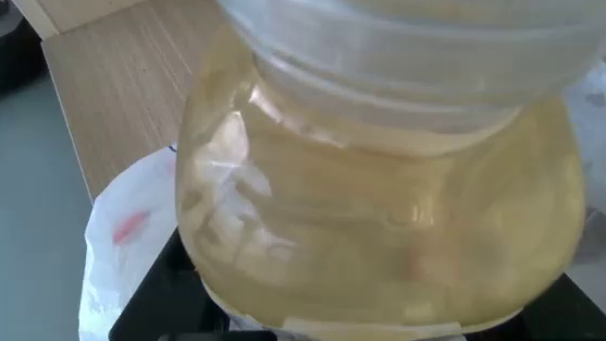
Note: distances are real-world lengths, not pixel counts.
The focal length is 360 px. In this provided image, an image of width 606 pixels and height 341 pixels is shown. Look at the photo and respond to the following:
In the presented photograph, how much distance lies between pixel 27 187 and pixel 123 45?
102.7cm

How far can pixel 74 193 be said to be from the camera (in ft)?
3.67

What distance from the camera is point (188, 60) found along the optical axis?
1.280 ft

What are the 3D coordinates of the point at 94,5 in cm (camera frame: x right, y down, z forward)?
(-25.3, -19.9, 42.4)

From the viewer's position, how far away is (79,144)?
1.089 ft

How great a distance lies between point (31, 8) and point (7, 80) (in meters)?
1.20

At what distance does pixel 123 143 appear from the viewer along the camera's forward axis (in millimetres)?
328

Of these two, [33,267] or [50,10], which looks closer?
[50,10]

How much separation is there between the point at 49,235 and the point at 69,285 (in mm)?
189

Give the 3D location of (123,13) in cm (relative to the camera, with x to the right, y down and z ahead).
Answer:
(-22.8, -19.9, 44.5)

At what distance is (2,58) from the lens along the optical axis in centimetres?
121.3

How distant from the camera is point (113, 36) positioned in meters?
0.42

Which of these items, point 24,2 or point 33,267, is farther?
point 33,267

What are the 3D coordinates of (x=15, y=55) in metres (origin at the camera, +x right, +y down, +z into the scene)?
(-1.020, -0.410, 1.237)

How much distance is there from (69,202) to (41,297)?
0.973ft

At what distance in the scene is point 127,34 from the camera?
421mm

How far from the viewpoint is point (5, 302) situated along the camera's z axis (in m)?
0.94

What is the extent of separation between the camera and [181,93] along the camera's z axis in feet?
1.19

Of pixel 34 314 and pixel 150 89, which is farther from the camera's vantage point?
pixel 34 314

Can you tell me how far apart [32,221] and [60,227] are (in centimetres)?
10.3
